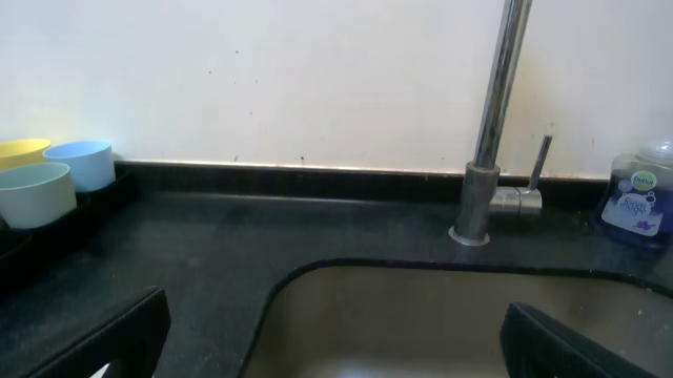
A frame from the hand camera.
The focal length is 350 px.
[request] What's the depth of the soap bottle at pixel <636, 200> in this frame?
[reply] ~41.9 centimeters
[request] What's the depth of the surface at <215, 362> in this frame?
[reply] ~27.2 centimeters
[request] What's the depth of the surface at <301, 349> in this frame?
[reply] ~32.1 centimeters
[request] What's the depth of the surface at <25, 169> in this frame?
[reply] ~40.6 centimeters
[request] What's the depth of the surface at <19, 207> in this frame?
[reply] ~36.1 centimeters
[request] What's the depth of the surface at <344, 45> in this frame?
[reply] ~43.9 centimeters
